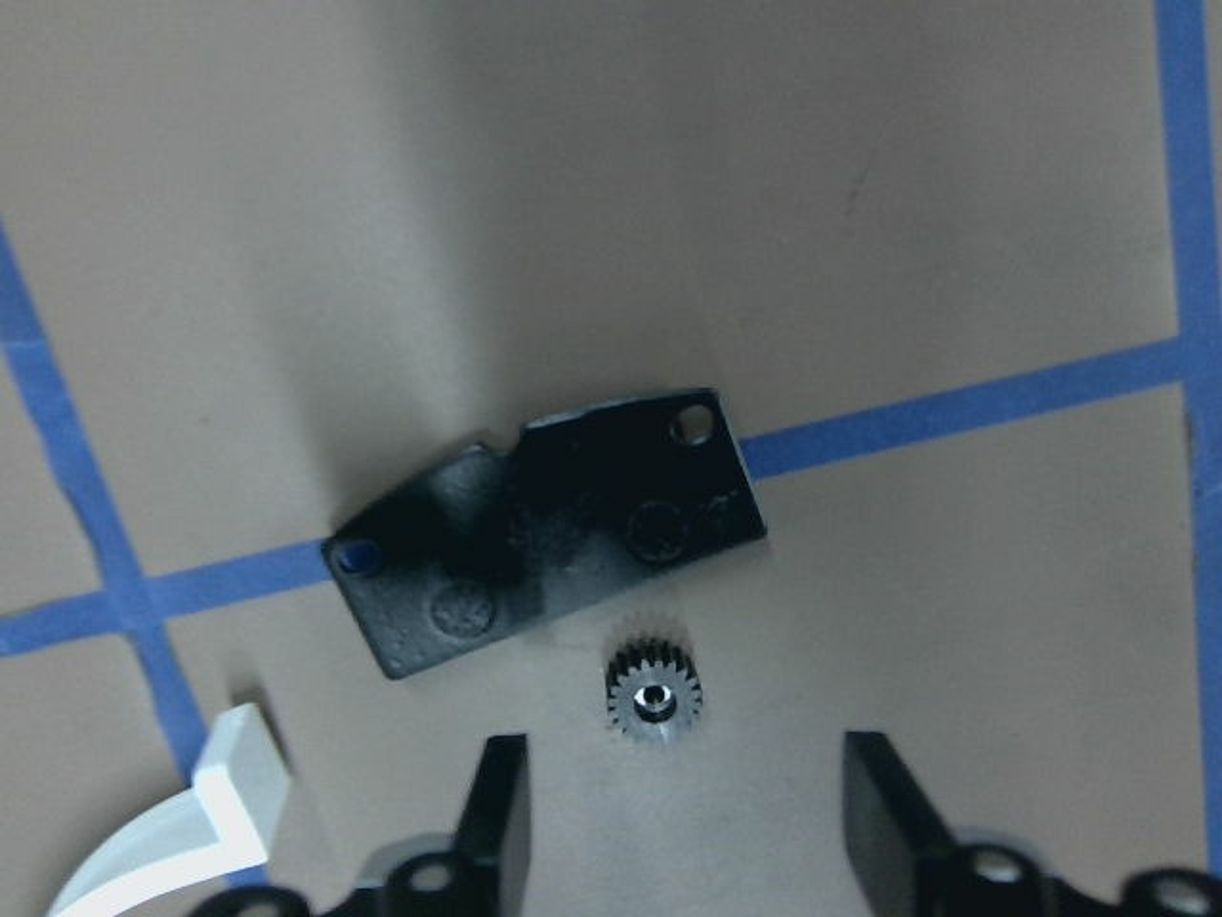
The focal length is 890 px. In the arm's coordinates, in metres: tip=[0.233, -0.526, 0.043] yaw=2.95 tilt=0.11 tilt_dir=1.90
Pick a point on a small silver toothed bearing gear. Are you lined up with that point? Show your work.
Small silver toothed bearing gear: pixel (655, 696)
Spot straight below the gripper: (664, 688)
Error right in the picture ≈ -0.001 m
Error up in the picture ≈ -0.003 m
Picture right, in the arm's axes = (cos(yaw), sin(yaw)) = (cos(2.95), sin(2.95)) = (-0.982, 0.190)
Picture up, in the arm's axes = (-sin(yaw), cos(yaw)) = (-0.190, -0.982)
Move = error right × picture right + error up × picture up = -0.001 × (-0.982, 0.190) + (-0.003) × (-0.190, -0.982) = (0.002, 0.003) m
New position = tip + move = (0.233, -0.526) + (0.002, 0.003) = (0.235, -0.523) m
Length of the move = √(0.002² + 0.003²) = 0.004 m
Lined up (within 0.02 m)? 0.004 < 0.02, so yes
